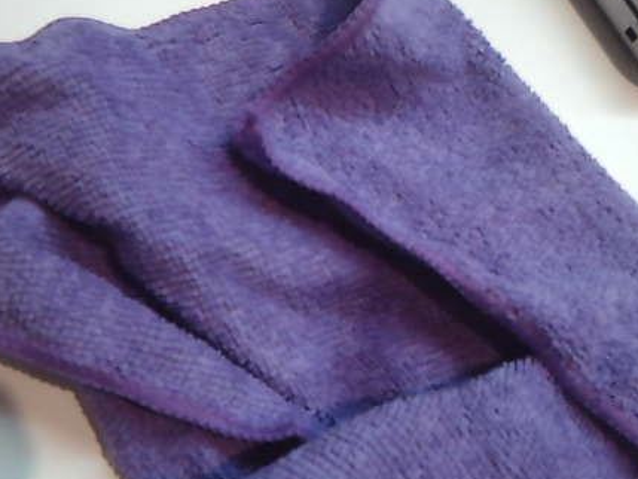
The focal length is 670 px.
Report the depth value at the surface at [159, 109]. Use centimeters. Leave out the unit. 17.2
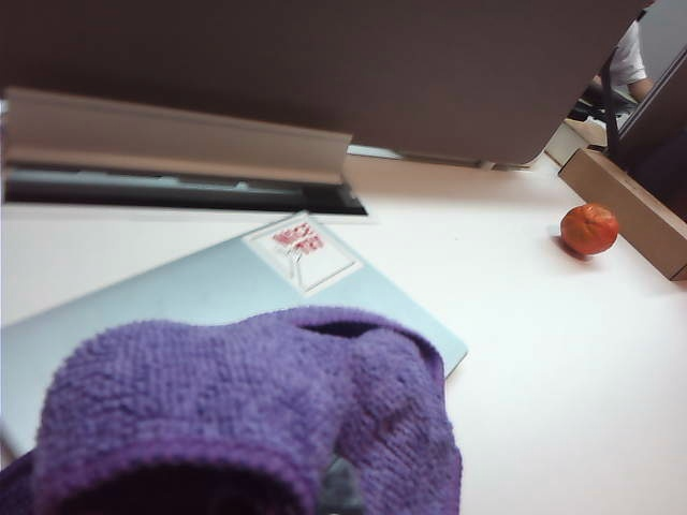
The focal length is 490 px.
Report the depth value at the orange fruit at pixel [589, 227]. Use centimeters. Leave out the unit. 70.7
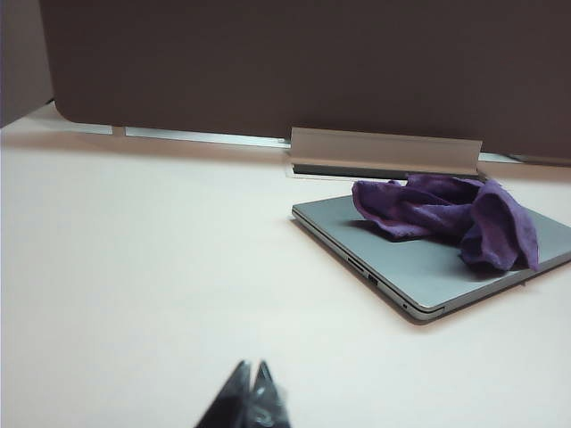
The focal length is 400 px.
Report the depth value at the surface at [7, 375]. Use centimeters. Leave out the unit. 27.7
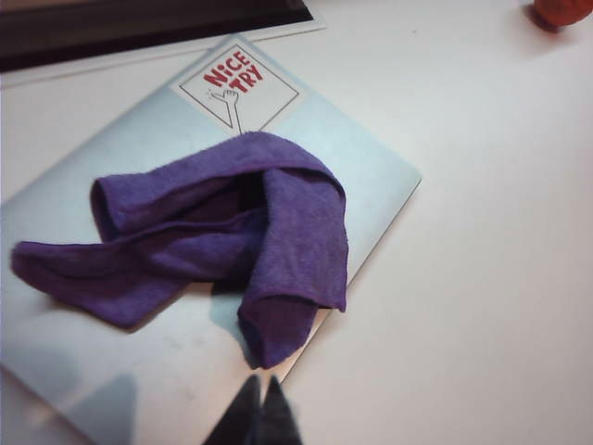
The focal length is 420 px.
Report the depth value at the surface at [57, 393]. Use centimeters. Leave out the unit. 25.5
